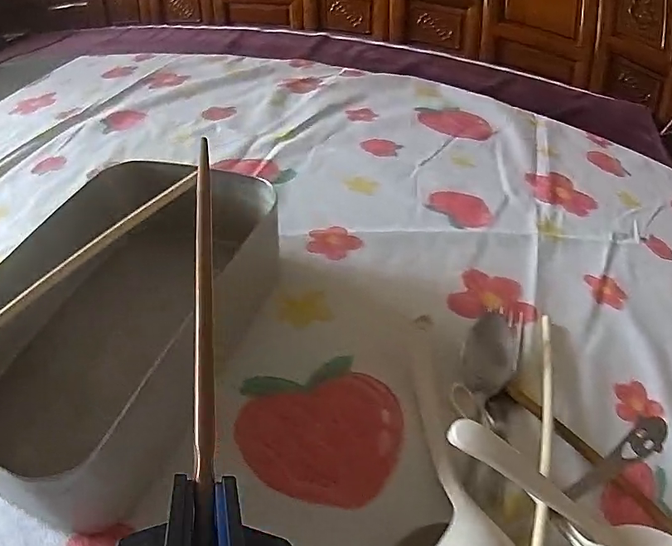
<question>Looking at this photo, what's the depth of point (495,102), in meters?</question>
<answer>0.570</answer>
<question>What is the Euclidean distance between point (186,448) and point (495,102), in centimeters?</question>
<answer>52.6</answer>
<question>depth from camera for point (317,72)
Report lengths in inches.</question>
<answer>23.8</answer>
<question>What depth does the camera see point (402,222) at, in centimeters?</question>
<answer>36.3</answer>
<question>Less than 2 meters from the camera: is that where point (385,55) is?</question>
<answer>yep</answer>
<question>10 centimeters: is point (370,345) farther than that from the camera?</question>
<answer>yep</answer>
